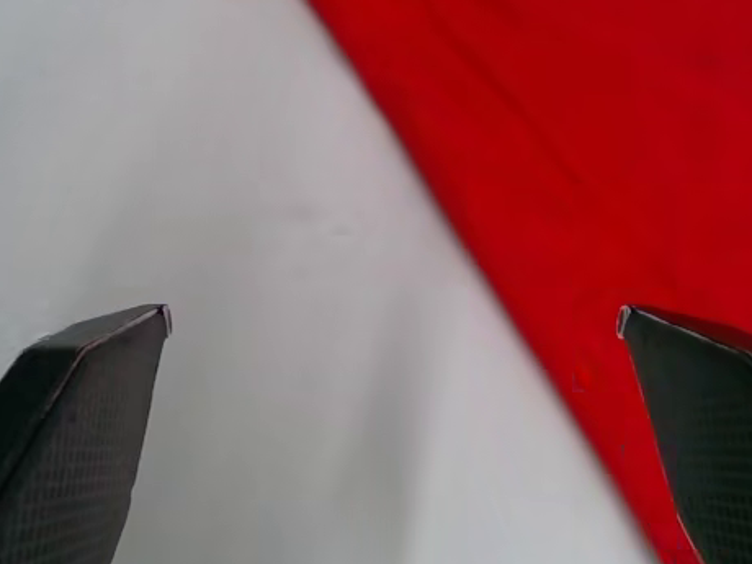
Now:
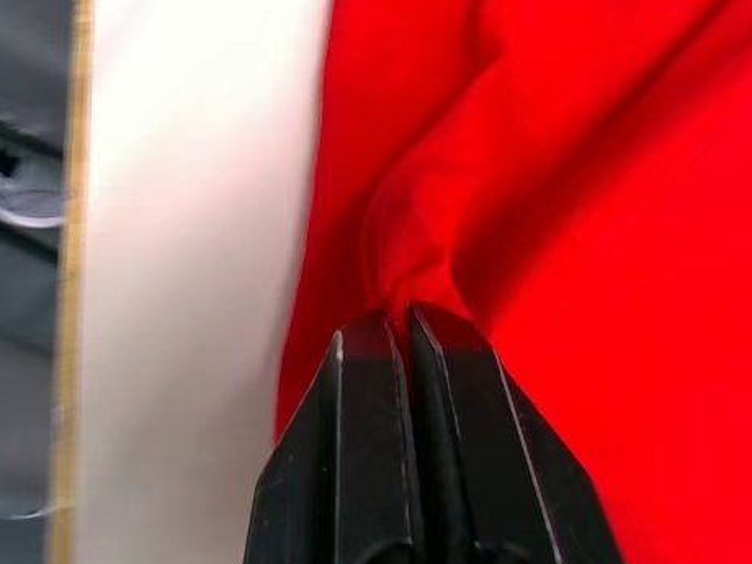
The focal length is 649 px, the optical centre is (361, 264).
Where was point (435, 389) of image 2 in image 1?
on the gripper
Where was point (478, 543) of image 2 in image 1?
on the gripper
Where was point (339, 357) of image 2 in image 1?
on the gripper
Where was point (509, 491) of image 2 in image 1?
on the gripper
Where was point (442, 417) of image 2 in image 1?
on the gripper
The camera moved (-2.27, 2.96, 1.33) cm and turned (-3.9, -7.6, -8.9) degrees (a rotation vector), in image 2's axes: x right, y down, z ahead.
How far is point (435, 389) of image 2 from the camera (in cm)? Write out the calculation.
Same point in image 1: it moves with the camera, so can't triangulate
Estimated depth: about 7.2 cm
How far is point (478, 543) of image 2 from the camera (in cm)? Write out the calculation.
Same point in image 1: it moves with the camera, so can't triangulate
Estimated depth: about 5.7 cm
